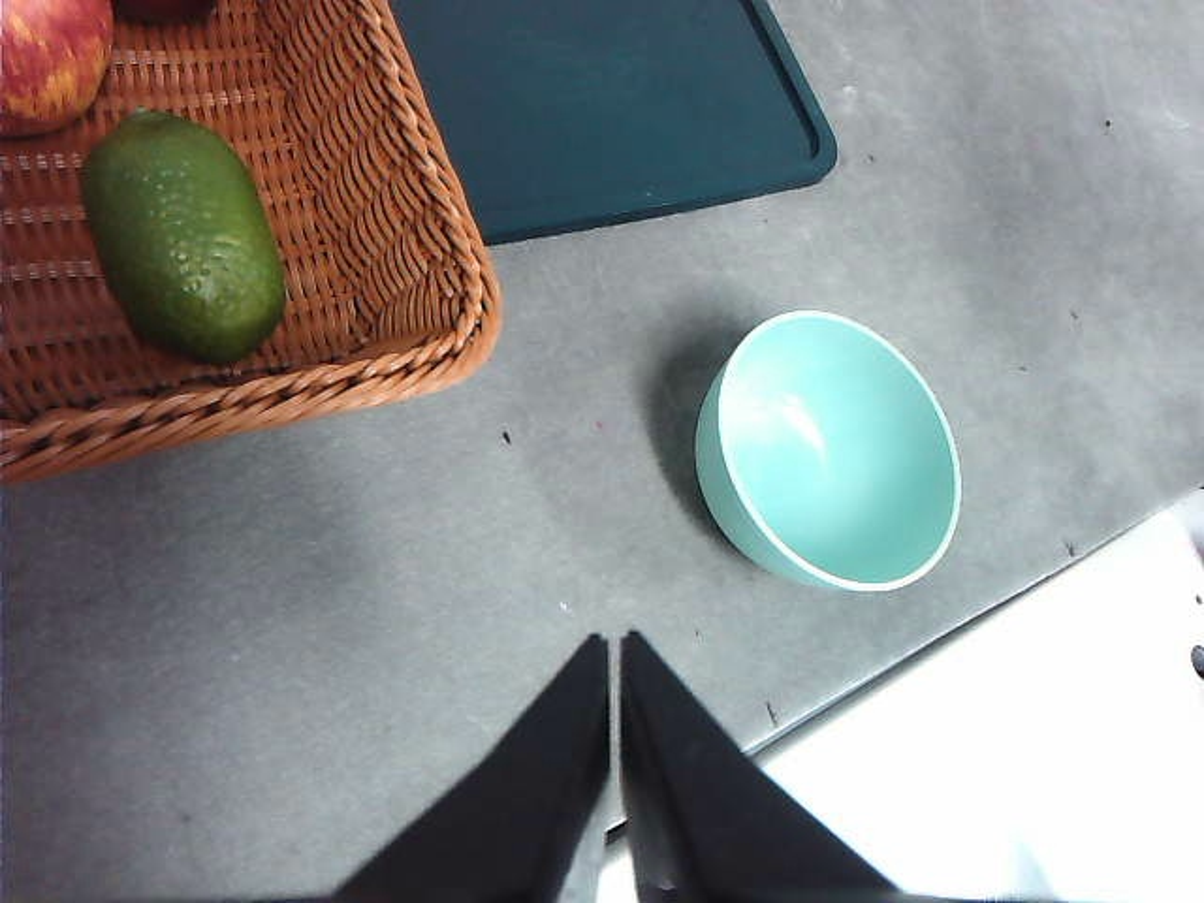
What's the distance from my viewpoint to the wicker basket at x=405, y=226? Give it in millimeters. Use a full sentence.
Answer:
In camera coordinates, the wicker basket at x=405, y=226 has a depth of 310 mm.
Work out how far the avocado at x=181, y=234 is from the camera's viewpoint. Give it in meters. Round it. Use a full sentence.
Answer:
The range from the camera to the avocado at x=181, y=234 is 0.26 m.
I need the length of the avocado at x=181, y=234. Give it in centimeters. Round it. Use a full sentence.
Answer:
Lengthwise, the avocado at x=181, y=234 comes in at around 8 cm.
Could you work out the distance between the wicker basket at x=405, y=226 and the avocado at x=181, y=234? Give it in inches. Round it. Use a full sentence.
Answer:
From the wicker basket at x=405, y=226 to the avocado at x=181, y=234 it is 3 in.
